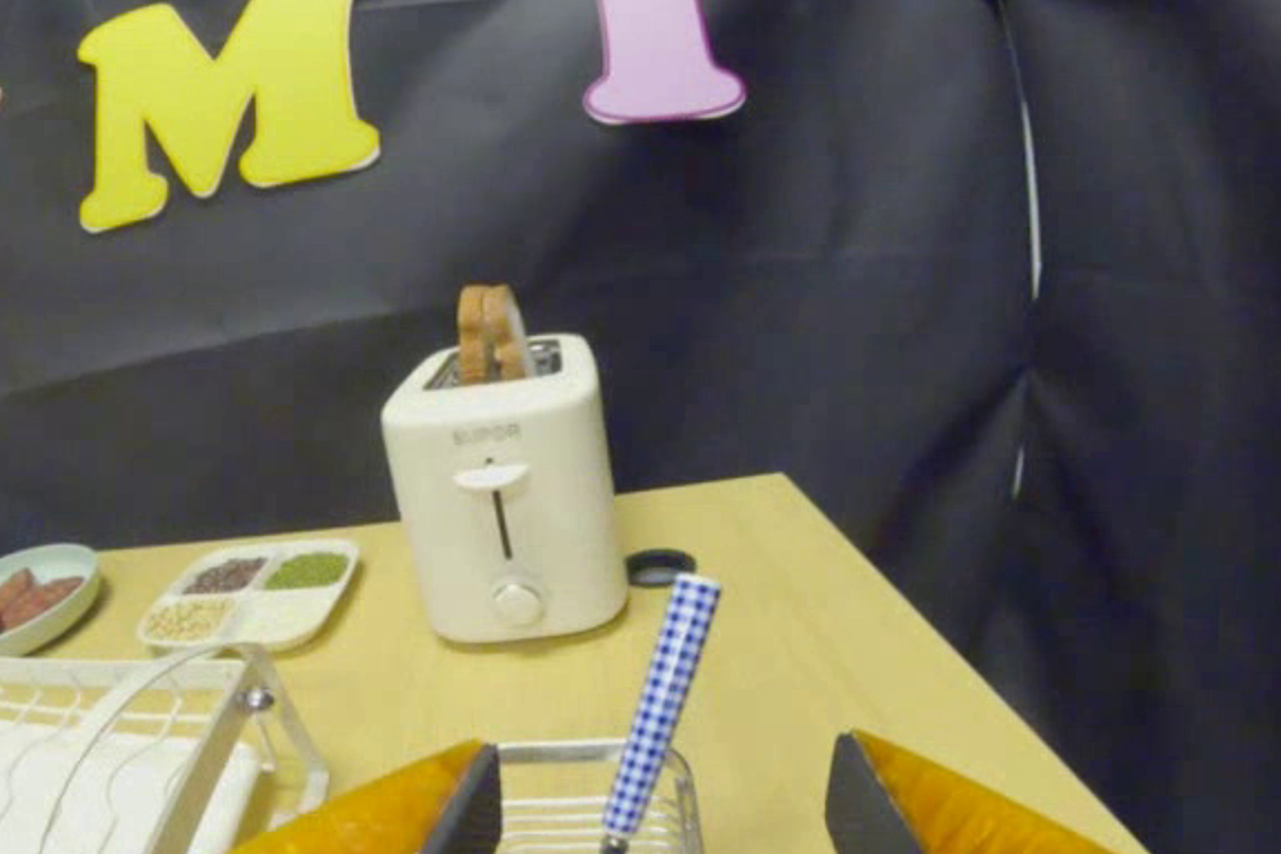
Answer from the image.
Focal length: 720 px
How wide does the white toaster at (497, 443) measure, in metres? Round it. Around 0.11 m across.
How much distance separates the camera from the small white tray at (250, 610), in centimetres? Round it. It's 42 cm away.
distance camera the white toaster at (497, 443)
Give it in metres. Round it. The camera is 0.33 m from the white toaster at (497, 443).
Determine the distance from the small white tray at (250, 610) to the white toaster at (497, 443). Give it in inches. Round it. Looks like 10 in.
